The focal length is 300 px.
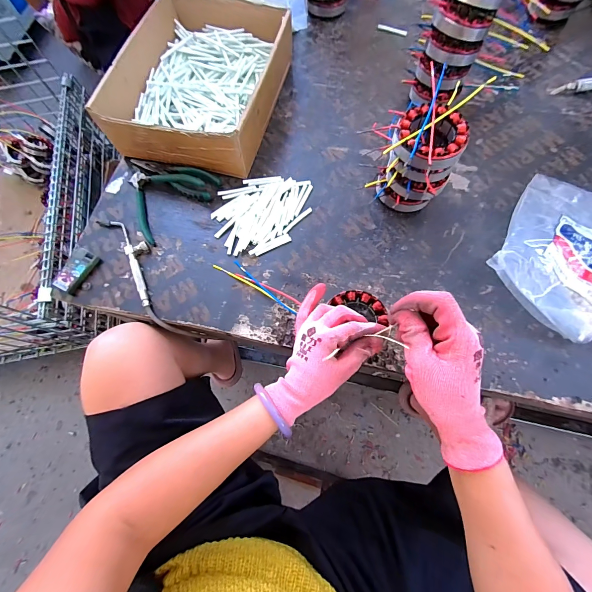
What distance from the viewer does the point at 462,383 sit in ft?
0.794

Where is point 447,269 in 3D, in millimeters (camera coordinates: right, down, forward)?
(223, -38, 438)

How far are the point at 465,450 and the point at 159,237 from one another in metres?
0.471

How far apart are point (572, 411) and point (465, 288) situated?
19.1 cm

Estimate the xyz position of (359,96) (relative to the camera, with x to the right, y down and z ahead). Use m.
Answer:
(0.122, -0.382, 0.571)

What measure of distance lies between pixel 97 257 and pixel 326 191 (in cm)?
36.9

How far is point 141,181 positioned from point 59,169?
1.631ft

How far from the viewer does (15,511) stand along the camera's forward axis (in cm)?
85.8

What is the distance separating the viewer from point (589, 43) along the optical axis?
1.932 ft

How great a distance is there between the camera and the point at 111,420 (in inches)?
13.93

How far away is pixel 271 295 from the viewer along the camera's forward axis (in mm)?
428

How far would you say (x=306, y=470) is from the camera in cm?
82.5

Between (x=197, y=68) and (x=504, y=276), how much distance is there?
632mm

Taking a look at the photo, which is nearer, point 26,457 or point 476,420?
point 476,420

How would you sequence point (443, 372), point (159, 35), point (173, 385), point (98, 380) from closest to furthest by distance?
point (443, 372) < point (98, 380) < point (173, 385) < point (159, 35)

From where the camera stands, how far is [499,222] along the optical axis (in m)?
0.459

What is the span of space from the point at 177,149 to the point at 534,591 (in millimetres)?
639

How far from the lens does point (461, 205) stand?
0.476m

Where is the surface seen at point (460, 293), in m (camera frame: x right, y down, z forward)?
(0.234, -0.003, 0.423)

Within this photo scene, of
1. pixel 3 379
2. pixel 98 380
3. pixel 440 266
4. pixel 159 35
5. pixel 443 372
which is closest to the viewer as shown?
pixel 443 372

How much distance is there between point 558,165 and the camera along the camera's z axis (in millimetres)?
493

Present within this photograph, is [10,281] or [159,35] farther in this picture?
[10,281]

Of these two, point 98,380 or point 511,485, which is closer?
point 511,485
